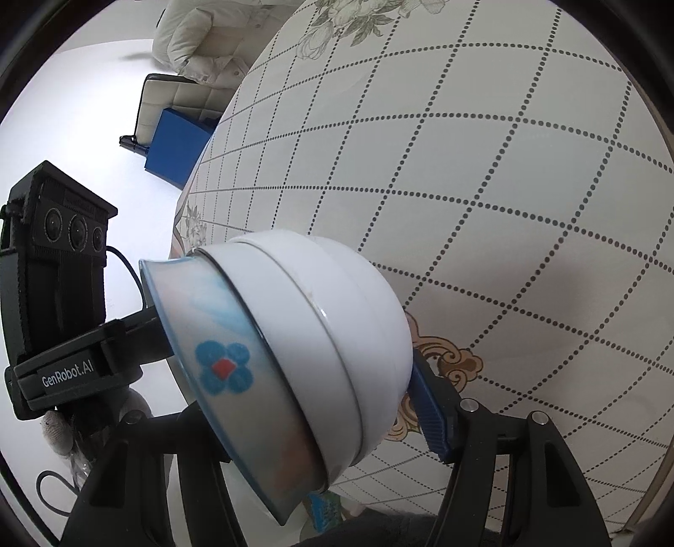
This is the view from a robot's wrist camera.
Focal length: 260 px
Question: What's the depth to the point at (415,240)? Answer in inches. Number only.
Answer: 6.7

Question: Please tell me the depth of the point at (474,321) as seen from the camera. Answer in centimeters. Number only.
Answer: 15.3

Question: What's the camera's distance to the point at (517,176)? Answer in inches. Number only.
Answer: 4.3

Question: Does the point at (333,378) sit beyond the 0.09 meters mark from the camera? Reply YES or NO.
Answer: NO

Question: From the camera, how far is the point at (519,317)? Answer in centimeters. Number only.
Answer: 13.0

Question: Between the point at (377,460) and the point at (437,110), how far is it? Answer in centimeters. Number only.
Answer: 34.8

